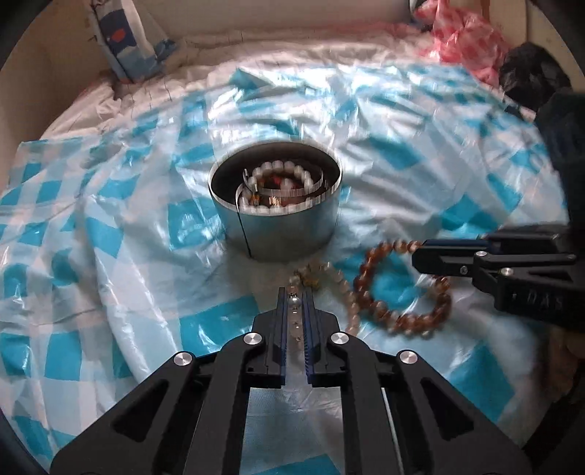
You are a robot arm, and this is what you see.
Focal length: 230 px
In this picture, how far from the camera is the surface at (367, 154)?
Answer: roughly 212 mm
distance from the surface at (170, 95) to the surface at (436, 108)?
Answer: roughly 589 mm
From the camera, how far is the surface at (170, 95)?
Answer: roughly 435 mm
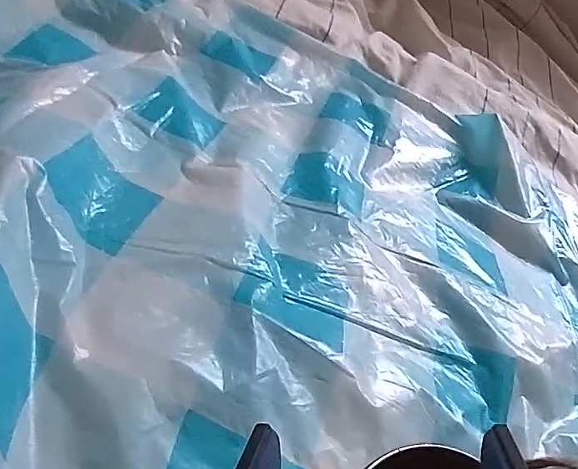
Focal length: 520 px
In this picture, how far from the camera is the surface at (470, 41)?
Answer: roughly 725 mm
distance from the surface at (110, 232) to the surface at (78, 279)?
Answer: roughly 36 mm
From the camera, how far is the surface at (531, 42)?
Answer: roughly 751 mm
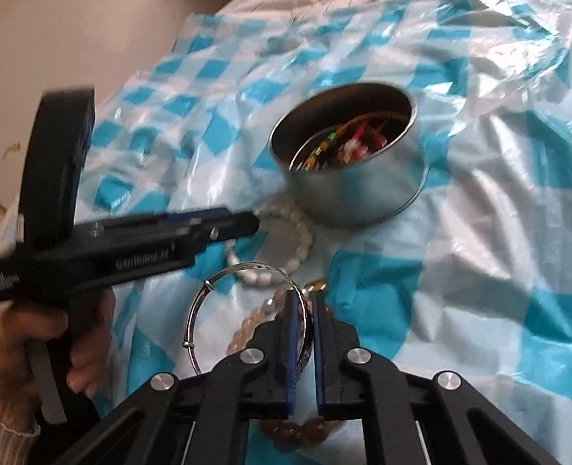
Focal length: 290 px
In this picture, how far from the camera is the surface at (128, 176)?
Answer: roughly 392 mm
distance from the surface at (309, 31) to the surface at (520, 304)?
Answer: roughly 541 mm
From the camera, how far is the surface at (393, 299)?
Answer: roughly 134 mm
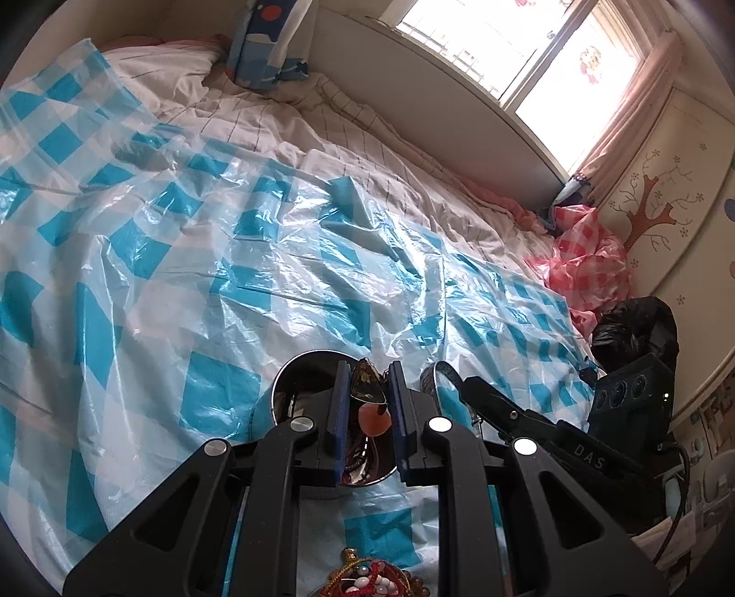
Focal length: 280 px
In this picture, how far from the camera is the surface at (123, 256)?
Answer: roughly 170 mm
distance from the surface at (123, 256) to the surface at (497, 134)?
Answer: roughly 1278 mm
From the camera, how far is the surface at (593, 168)?
Answer: roughly 941 mm
